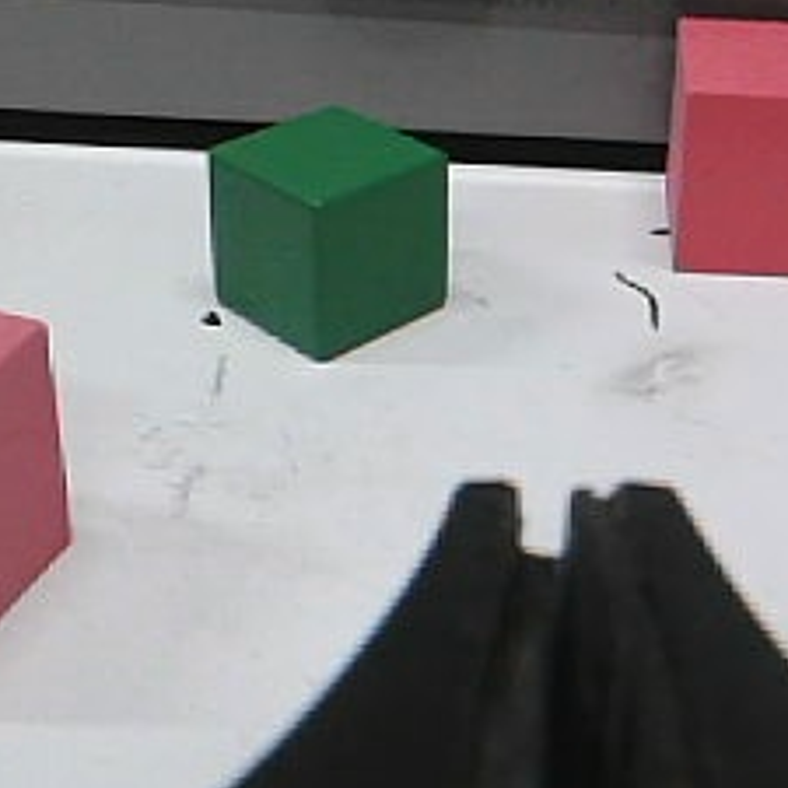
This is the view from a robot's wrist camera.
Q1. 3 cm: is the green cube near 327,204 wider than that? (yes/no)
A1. Yes

